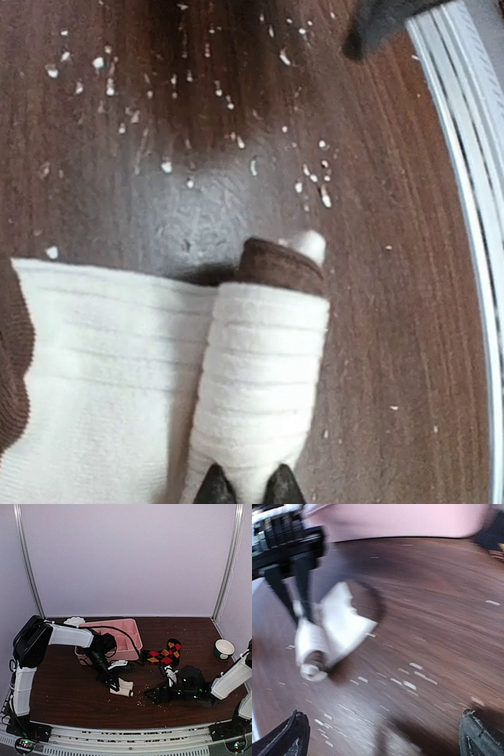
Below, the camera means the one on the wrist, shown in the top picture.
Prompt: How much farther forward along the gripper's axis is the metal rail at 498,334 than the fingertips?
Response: 10.7 cm

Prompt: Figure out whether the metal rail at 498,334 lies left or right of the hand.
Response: Right

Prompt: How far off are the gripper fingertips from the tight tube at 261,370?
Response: 3.3 cm

